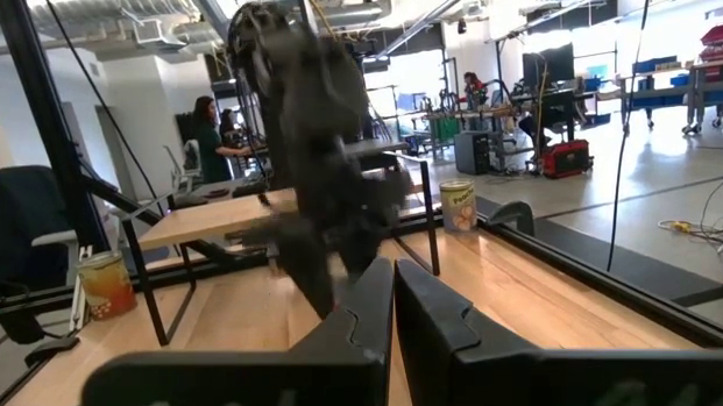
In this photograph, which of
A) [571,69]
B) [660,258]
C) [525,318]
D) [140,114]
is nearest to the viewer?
[525,318]

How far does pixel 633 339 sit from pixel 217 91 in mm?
5018

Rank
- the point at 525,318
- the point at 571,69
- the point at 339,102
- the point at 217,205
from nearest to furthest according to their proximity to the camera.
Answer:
1. the point at 339,102
2. the point at 525,318
3. the point at 217,205
4. the point at 571,69

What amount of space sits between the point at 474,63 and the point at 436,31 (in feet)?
2.125

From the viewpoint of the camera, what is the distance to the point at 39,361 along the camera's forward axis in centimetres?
52.3

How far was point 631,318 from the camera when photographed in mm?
409

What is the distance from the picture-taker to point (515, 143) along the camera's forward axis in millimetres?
4997

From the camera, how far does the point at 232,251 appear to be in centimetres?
76.1

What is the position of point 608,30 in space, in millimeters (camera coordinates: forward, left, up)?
(4653, -3055, 2131)

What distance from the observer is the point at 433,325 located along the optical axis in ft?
0.221

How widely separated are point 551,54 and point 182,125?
4465 mm

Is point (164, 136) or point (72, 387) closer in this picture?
point (72, 387)

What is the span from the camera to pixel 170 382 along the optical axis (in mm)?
35

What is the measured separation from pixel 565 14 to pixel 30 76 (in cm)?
558.4

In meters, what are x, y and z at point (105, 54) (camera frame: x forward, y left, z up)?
(4.511, 3.081, 1.792)

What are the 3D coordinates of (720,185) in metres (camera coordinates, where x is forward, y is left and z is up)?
(3.258, -3.118, 0.151)

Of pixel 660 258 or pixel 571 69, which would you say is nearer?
pixel 660 258

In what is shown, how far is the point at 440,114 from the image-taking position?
4977mm

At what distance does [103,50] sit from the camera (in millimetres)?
4497

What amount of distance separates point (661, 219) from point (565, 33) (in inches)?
118.94

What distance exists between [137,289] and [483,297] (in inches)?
24.67

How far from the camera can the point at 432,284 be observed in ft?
0.280
